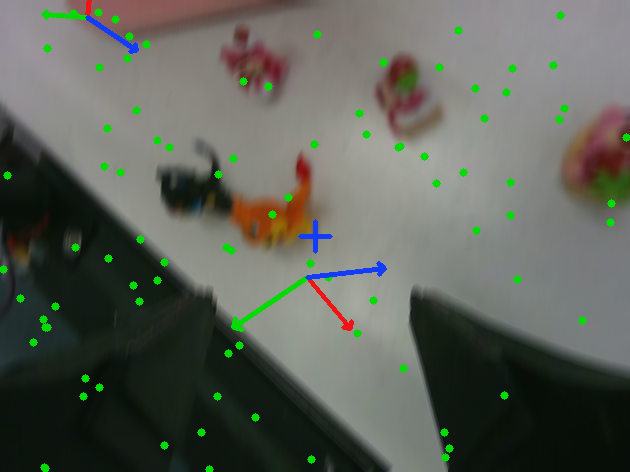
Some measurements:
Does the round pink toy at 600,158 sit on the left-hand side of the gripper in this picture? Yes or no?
no
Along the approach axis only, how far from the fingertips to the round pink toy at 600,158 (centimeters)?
Close to 10.6 cm.
